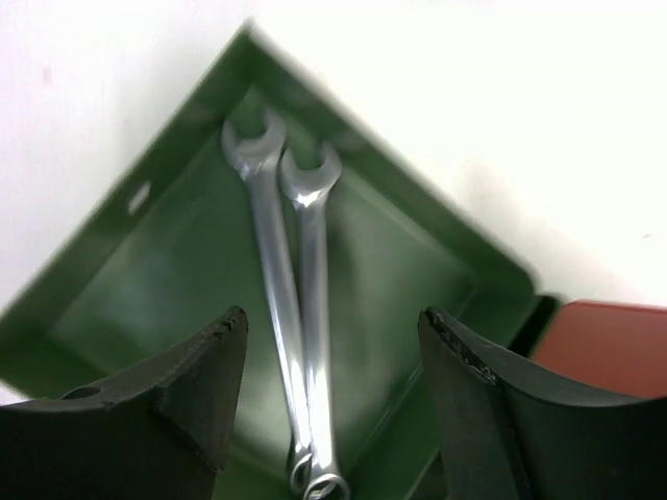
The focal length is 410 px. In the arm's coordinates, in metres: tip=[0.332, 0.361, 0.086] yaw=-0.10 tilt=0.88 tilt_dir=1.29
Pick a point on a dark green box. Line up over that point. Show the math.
Dark green box: at (167, 281)
Where the gripper would land: (299, 295)
Offset right in the picture ≈ -0.075 m
Offset up in the picture ≈ 0.010 m
Picture right, in the arm's axes = (cos(yaw), sin(yaw)) = (cos(-0.10), sin(-0.10)) = (0.995, -0.100)
Picture up, in the arm's axes = (-sin(yaw), cos(yaw)) = (0.100, 0.995)
Move = offset right × picture right + offset up × picture up = -0.075 × (0.995, -0.100) + 0.010 × (0.100, 0.995) = (-0.074, 0.017) m
New position = tip + move = (0.332, 0.361) + (-0.074, 0.017) = (0.258, 0.378) m
Length of the move = √((-0.074)² + 0.017²) = 0.076 m
Lined up before the move (within 0.02 m)? 0.076 ≥ 0.02, so no
